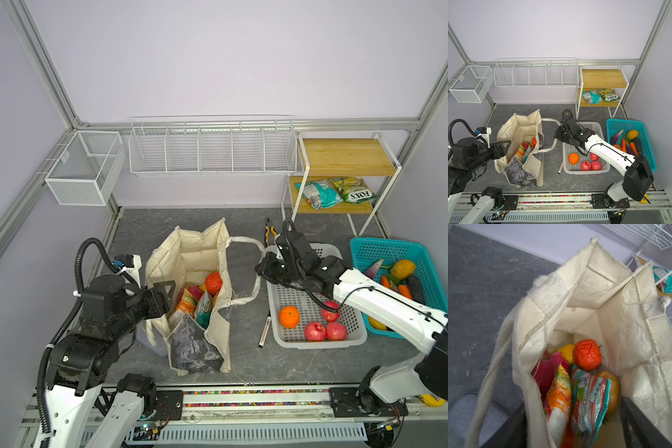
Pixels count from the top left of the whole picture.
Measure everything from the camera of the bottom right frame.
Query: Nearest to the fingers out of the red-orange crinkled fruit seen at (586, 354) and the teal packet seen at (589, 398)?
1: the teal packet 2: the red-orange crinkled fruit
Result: 1
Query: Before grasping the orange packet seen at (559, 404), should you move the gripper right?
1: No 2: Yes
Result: 1
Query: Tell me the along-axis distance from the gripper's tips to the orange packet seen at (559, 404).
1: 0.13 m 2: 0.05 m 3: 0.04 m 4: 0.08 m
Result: 2
